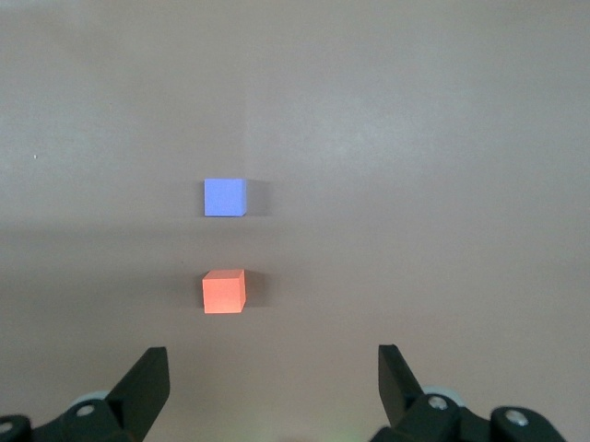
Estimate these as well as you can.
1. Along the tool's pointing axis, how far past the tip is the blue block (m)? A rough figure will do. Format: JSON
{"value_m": 0.42}
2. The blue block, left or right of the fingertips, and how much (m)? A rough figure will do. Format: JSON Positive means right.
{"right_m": -0.10}
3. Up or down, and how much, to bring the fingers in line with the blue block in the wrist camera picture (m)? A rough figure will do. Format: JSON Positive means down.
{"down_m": -0.06}
